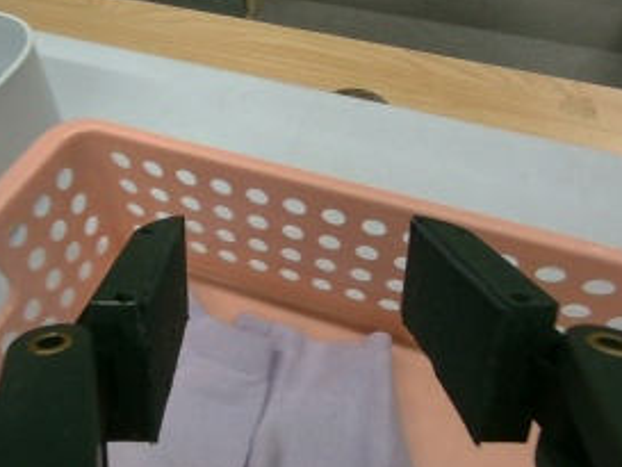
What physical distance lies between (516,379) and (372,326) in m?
0.15

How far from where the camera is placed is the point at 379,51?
39.4cm

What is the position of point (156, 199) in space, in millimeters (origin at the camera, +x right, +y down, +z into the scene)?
(-67, -15, 208)

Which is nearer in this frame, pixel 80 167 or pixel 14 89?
pixel 80 167

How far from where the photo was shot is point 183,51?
384 millimetres

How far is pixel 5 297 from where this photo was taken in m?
0.19

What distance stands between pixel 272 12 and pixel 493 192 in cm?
131.3

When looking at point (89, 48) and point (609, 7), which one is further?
point (609, 7)

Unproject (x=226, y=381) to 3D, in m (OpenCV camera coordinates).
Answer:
(-0.034, 0.060, 0.198)

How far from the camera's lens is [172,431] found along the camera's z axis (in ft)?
0.62

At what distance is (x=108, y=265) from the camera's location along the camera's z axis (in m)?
0.23

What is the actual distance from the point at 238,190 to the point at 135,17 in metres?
0.30

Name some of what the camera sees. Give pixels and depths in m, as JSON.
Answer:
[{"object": "pink basket", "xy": [263, 208], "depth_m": 0.192}, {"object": "lilac cloth", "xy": [285, 404], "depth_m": 0.197}]

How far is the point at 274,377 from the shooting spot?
0.20m

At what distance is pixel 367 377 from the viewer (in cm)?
20.2

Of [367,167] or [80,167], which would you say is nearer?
[80,167]

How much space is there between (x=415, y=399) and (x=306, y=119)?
0.594 ft

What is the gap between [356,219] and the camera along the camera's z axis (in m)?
0.18
